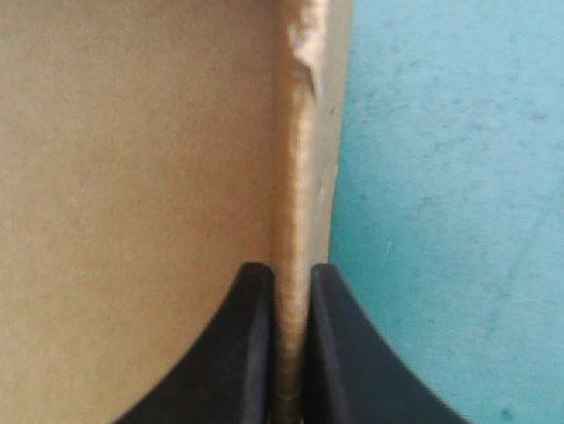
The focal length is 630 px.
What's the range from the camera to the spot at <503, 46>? 8.2 inches.
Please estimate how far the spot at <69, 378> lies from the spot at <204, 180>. 3.2 inches.
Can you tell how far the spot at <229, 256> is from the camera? 7.6 inches.
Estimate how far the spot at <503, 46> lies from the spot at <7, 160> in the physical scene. 6.4 inches.
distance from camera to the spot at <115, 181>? 7.5 inches.
